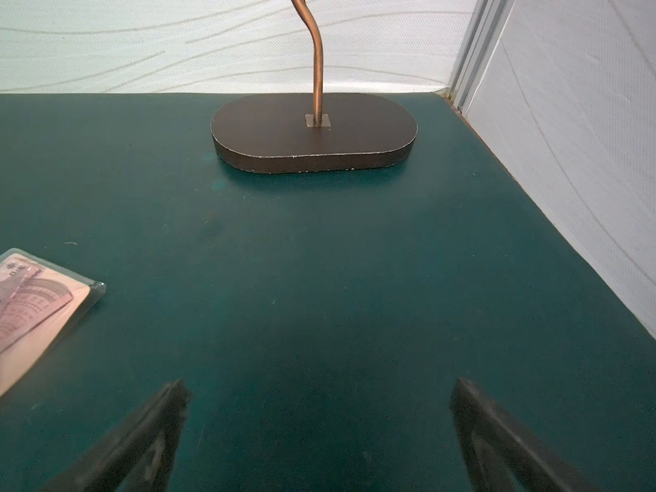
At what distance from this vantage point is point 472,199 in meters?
0.294

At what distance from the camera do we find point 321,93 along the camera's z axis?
284 millimetres

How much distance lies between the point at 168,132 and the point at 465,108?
0.429 m

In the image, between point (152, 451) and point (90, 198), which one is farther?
point (90, 198)

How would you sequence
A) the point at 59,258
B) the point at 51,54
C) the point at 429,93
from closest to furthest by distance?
the point at 59,258
the point at 51,54
the point at 429,93

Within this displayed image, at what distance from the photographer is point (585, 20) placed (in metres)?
0.289

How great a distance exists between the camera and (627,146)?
0.259 m

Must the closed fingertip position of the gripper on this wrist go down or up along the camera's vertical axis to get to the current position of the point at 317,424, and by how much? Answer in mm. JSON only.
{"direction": "down", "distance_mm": 43}

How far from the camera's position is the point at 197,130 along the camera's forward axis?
1.039ft

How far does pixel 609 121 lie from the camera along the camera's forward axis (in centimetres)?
27.1

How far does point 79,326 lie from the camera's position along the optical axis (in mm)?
167

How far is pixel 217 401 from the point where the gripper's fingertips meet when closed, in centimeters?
8.8

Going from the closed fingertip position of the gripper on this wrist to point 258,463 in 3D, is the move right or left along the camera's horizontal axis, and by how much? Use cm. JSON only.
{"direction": "left", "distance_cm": 3.0}

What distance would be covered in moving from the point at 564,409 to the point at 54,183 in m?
0.427

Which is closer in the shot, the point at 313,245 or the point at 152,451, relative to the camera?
the point at 152,451

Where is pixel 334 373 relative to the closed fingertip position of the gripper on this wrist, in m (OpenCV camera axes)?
(0.009, 0.024, 0.076)

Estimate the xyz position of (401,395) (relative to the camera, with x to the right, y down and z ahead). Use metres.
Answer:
(0.043, 0.083, 0.170)

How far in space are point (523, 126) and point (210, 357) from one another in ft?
1.370

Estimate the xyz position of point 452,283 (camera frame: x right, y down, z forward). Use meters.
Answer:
(0.097, 0.027, 0.224)

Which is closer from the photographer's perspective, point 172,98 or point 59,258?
point 59,258

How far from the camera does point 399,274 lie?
22.4 centimetres

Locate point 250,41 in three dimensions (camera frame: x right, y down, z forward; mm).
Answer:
(-101, -247, 347)

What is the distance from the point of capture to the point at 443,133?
37.5 cm

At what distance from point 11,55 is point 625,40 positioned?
2.167 ft

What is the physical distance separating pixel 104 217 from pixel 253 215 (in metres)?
0.125

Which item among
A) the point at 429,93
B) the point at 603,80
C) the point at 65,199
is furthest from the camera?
the point at 429,93

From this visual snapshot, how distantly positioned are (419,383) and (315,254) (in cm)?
11.0
